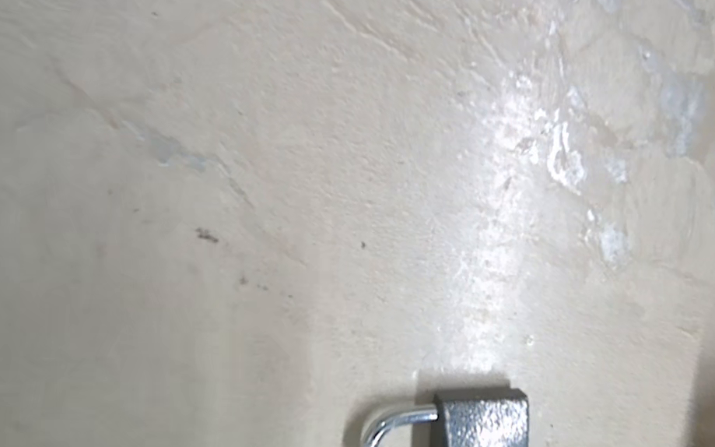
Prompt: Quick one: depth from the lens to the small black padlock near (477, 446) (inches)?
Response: 5.7 inches.

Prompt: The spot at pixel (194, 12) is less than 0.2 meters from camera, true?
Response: Yes.

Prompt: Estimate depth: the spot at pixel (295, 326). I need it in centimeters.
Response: 14.7 centimeters.

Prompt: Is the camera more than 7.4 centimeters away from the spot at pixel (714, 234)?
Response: Yes.

